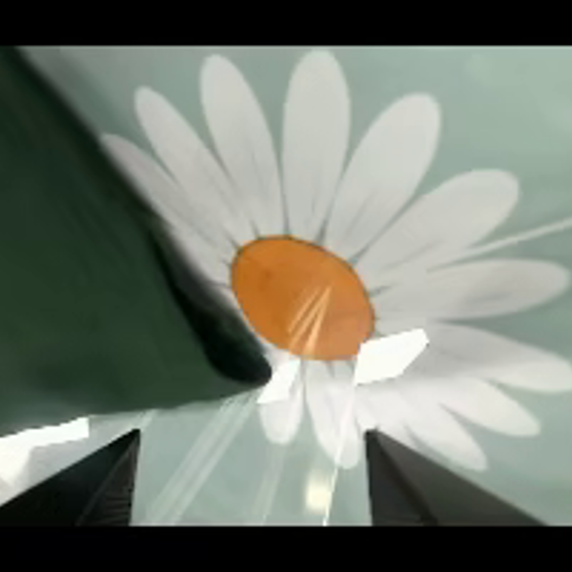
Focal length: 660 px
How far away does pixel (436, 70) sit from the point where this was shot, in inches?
Roughly 5.1 inches from the viewpoint.
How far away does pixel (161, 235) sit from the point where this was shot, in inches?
Roughly 7.6 inches from the viewpoint.
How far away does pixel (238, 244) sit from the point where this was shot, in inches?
Roughly 7.1 inches from the viewpoint.
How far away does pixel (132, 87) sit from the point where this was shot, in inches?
Roughly 6.3 inches from the viewpoint.
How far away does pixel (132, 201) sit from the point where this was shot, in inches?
Roughly 7.4 inches from the viewpoint.
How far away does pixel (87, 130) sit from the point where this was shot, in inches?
Roughly 7.0 inches from the viewpoint.
